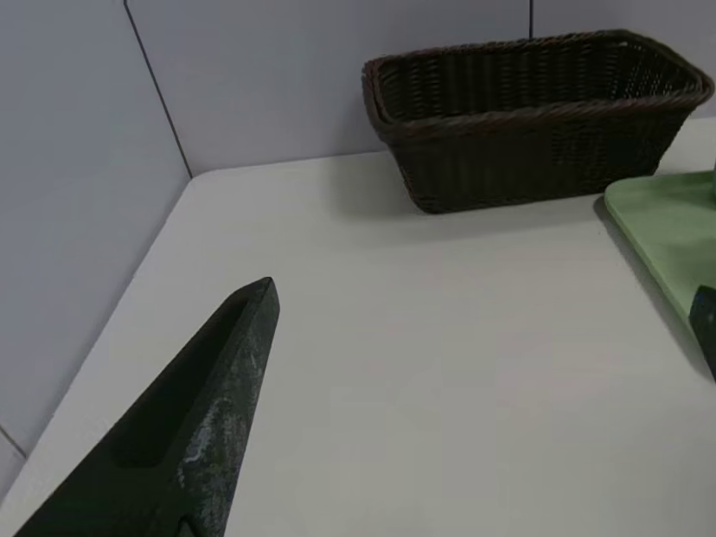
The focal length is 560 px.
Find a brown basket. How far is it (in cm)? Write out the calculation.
Pixel: (520, 122)
Edge pixels: (381, 138), (710, 96)
Size in the image = √((710 − 381)² + (138 − 96)²) = 332 px
Physical size ≈ 26.9 cm
Distance = focal length × physical size ÷ size in the image = 560 × 26.9 ÷ 332 = 45.4 cm
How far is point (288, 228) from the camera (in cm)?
53.3
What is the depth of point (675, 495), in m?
0.283
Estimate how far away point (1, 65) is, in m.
0.357
